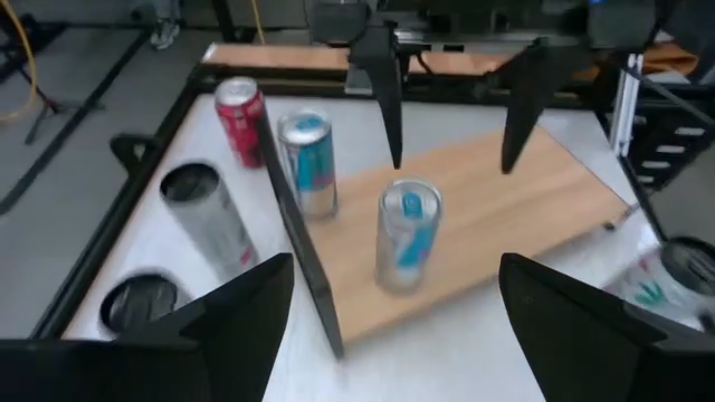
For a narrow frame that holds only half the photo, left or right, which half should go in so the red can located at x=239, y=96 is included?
left
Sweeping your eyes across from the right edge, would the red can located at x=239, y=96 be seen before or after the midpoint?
after
